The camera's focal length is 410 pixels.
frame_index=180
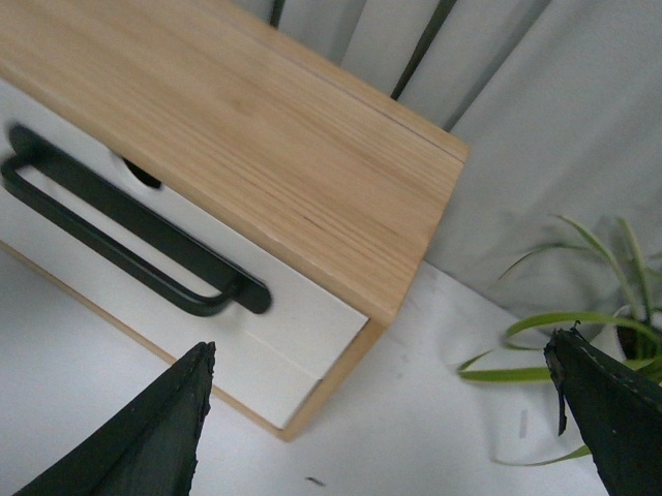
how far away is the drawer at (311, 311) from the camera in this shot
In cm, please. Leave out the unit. 24.4
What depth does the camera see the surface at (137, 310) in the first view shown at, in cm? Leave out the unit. 33.7
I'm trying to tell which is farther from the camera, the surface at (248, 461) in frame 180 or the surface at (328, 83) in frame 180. surface at (328, 83) in frame 180
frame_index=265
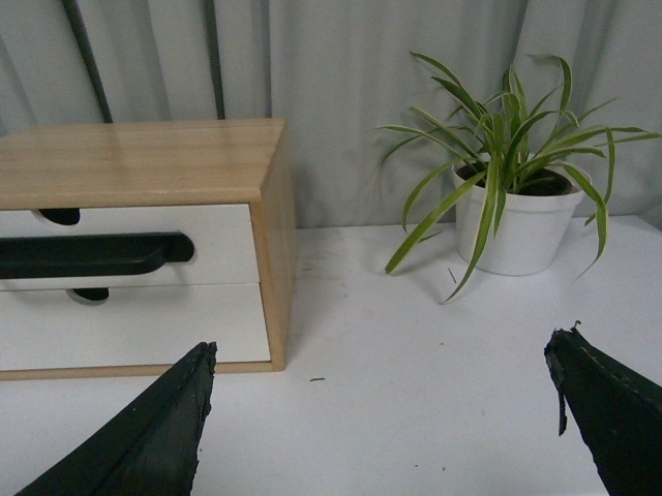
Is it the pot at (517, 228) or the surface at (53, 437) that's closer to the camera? surface at (53, 437)
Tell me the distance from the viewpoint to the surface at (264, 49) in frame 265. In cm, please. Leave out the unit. 54.5
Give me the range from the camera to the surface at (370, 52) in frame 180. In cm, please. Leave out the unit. 42.2
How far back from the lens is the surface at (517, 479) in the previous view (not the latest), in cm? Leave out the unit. 41.7
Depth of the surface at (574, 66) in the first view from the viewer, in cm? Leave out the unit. 37.6
